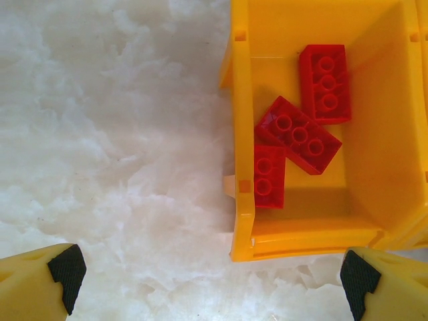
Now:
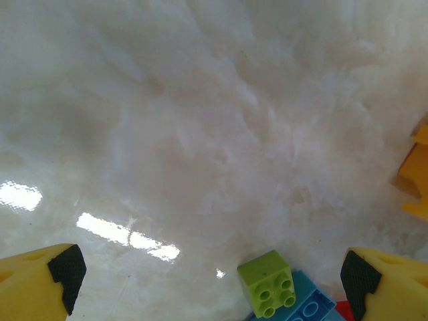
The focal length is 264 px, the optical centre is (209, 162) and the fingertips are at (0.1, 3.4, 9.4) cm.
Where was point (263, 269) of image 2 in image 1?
out of view
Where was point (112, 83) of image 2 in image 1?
out of view
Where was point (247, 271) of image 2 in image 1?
out of view
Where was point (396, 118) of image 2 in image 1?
[197, 184]
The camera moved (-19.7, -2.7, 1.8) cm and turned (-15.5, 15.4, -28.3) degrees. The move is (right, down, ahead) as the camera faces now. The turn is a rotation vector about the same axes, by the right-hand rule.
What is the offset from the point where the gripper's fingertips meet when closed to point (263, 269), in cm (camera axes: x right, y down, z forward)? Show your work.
Match in image 1: out of view, so can't triangulate
Depth by eye: about 17.8 cm
Right of the camera = (x - centre x) * depth / focal length = (263 - 209) * 17.8 / 264 = 3.6 cm
Down from the camera = (y - centre y) * depth / focal length = (269 - 162) * 17.8 / 264 = 7.2 cm
From the fingertips = (right, down, depth) - fingertips = (3.6, 7.2, 17.8) - (0.1, 3.4, 9.4) = (3.5, 3.8, 8.4) cm
Between the fingers? no
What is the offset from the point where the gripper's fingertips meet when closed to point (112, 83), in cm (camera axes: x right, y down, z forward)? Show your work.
Match in image 1: out of view, so can't triangulate
Depth by eye: about 12.7 cm
Right of the camera = (x - centre x) * depth / focal length = (112 - 209) * 12.7 / 264 = -4.7 cm
Down from the camera = (y - centre y) * depth / focal length = (83 - 162) * 12.7 / 264 = -3.8 cm
From the fingertips = (right, down, depth) - fingertips = (-4.7, -3.8, 12.7) - (0.1, 3.4, 9.4) = (-4.8, -7.2, 3.3) cm
Between the fingers? no
